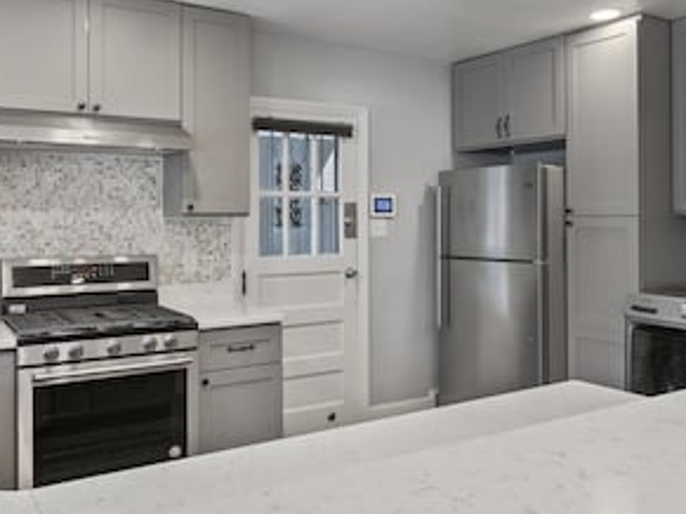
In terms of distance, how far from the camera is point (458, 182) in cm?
407

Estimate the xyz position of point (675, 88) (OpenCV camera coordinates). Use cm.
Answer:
(164, -85, 351)

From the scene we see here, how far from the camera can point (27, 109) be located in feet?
9.25

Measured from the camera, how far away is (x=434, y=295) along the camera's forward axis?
4.48m

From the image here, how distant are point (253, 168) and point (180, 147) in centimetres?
70

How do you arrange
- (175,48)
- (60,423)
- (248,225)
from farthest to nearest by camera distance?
(248,225), (175,48), (60,423)

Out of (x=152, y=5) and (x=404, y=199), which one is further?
(x=404, y=199)

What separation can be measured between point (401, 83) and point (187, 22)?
5.07 feet

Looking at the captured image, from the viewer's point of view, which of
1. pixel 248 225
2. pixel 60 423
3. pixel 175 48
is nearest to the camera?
pixel 60 423

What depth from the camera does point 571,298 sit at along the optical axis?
371cm

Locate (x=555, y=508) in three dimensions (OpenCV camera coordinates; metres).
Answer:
(0.18, 0.21, 0.62)

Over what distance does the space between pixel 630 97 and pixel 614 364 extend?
1301mm

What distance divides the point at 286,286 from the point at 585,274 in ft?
5.19

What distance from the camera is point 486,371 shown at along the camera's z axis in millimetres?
3975

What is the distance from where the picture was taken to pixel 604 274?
11.7 feet

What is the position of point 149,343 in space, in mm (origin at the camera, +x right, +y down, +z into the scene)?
(-799, 346, 2839)

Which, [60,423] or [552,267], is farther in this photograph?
[552,267]

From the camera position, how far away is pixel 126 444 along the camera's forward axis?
2803mm

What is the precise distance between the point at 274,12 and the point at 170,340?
1674mm

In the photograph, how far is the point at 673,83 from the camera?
3517mm

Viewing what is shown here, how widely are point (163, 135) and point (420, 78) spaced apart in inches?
75.5

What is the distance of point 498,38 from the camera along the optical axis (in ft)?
12.6

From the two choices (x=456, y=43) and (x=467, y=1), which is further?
(x=456, y=43)
